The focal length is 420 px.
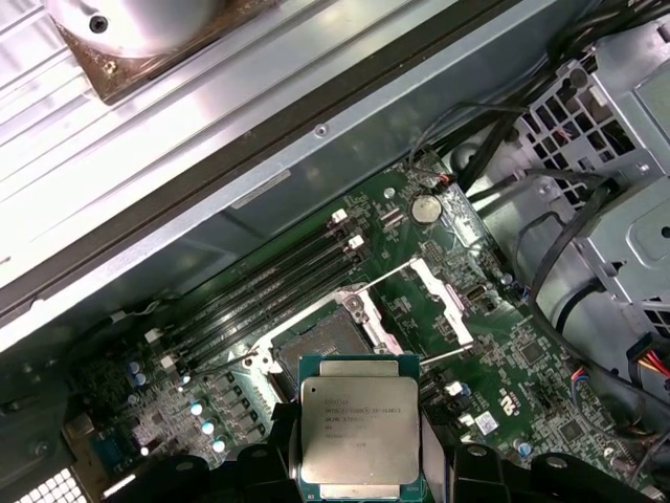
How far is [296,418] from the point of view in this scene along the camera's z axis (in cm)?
14.5

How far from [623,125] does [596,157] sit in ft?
0.109

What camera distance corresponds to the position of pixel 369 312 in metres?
0.281

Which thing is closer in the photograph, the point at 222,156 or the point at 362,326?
the point at 222,156

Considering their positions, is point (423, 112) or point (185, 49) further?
point (185, 49)

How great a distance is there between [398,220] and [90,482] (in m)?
0.260

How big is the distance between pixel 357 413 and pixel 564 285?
0.726ft

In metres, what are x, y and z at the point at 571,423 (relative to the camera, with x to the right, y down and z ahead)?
(0.161, 0.114, 0.280)

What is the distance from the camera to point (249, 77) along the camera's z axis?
0.313 m

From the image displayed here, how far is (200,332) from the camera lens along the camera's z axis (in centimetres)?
28.6

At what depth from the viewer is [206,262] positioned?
0.822 ft

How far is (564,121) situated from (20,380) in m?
0.343

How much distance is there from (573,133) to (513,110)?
0.142 feet

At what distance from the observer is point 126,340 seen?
0.289m

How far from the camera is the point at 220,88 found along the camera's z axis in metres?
0.313

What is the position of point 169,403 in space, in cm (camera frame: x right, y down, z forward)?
(-11.5, 10.2, 28.6)

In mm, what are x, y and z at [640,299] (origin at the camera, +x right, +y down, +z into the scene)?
(152, 21, 204)

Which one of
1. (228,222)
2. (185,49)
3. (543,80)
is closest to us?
(228,222)

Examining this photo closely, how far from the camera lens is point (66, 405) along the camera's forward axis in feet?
0.788

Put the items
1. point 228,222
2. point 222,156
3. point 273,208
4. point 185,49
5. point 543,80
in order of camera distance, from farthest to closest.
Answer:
1. point 185,49
2. point 543,80
3. point 273,208
4. point 228,222
5. point 222,156

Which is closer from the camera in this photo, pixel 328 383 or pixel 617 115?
pixel 328 383

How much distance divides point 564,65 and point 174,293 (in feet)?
0.918

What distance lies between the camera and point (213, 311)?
28.8 centimetres
